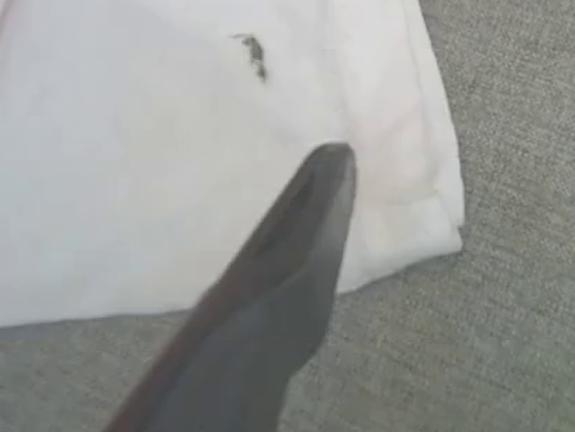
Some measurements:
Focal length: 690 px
Query: Is the distance from the camera to the white sleeve at 158,23 greater than the distance to point 551,371? True or false?
Result: True.
Query: Please report the distance between the lens and point 77,253. Round it. Write numbers in words.
Result: Six inches.
Query: How much distance separates the camera from point 242,421? Round it. Write numbers in words.
Result: Three inches.
Query: depth of point 366,346
Round it. Write numbers in words.
Result: Six inches.
Query: How far away does point 487,227 sit from the point where this was shot? Round it. Write numbers in words.
Result: Five inches.
Query: Report the depth value at point 334,355. Round it. Write numbers in words.
Result: Six inches.
